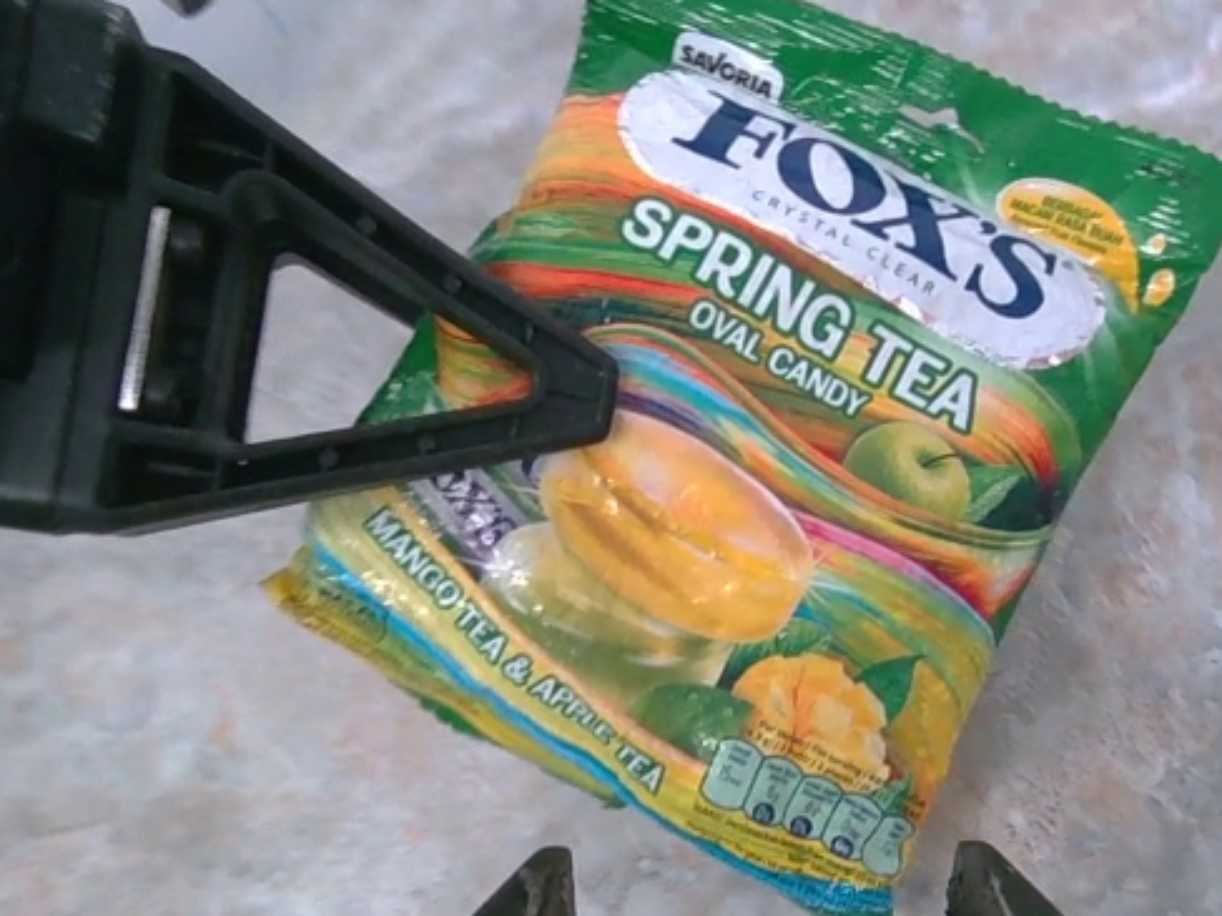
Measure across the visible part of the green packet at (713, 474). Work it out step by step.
True size ~ 15.5 cm
Opposite edges: (565, 779), (923, 46)
Size in pixels = sqrt((923 - 565)**2 + (779 - 46)**2) = 816 px
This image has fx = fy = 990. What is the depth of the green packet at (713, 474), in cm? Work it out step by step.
Depth = focal length * true size / size in pixels = 990 * 15.5 / 816 = 18.8 cm
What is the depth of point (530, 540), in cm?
16.8
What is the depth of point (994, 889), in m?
0.080
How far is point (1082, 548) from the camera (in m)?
0.229
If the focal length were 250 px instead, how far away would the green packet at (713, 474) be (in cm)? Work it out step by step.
Depth = focal length * true size / size in pixels = 250 * 15.5 / 816 = 4.7 cm
